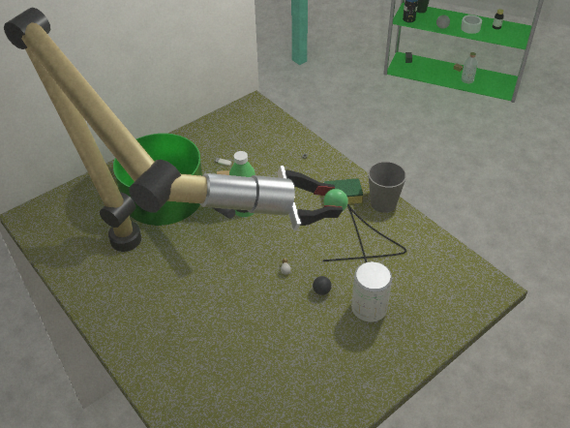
depth at the cup at (x=385, y=176): 5.2 ft
camera-to-can at (x=371, y=291) distance: 4.2 ft
distance from camera to the ball at (x=336, y=198): 3.5 ft
Euclidean the ball at (x=336, y=198)–the surface at (x=263, y=322): 1.3 ft
closest to lens, the surface at (x=362, y=302) or the surface at (x=185, y=117): the surface at (x=362, y=302)
